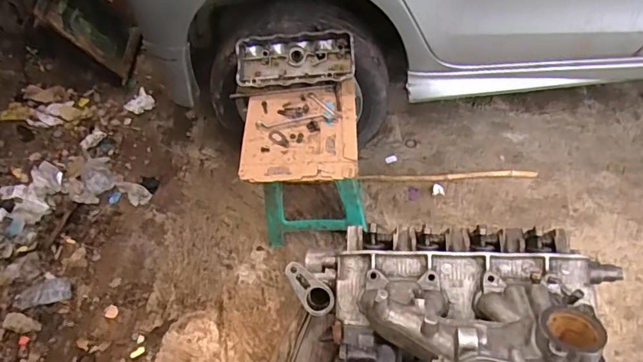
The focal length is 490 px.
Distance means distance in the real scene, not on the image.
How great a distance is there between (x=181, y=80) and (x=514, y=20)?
0.965m

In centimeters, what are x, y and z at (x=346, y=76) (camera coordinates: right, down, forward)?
(6.7, -28.1, 131.6)

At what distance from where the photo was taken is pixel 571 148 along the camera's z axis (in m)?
1.706

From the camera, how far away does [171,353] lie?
137.8cm

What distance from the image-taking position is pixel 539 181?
5.341 feet

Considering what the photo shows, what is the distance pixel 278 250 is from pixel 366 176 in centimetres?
41.2

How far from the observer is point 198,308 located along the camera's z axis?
1.459 meters

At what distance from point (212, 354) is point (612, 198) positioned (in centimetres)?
132.6

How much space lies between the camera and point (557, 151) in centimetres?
170.4

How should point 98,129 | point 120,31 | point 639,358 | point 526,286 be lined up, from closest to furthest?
point 526,286
point 639,358
point 98,129
point 120,31

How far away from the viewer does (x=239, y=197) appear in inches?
65.66

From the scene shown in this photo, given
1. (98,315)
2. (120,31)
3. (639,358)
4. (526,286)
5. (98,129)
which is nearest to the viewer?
(526,286)

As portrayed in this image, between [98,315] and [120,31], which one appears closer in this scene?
[98,315]

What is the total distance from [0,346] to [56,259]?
0.274 m

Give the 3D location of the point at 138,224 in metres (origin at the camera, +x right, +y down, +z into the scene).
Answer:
(-0.604, 0.143, 1.616)

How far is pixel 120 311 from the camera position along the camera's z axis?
4.715 ft

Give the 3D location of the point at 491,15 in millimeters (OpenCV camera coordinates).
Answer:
(452, -438, 1300)

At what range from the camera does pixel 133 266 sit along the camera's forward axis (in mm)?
1518

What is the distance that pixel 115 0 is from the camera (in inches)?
77.97

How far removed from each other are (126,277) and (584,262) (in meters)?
1.295

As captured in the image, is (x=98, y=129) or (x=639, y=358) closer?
(x=639, y=358)

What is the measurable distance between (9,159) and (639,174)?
6.930 feet

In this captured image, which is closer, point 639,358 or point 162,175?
point 639,358
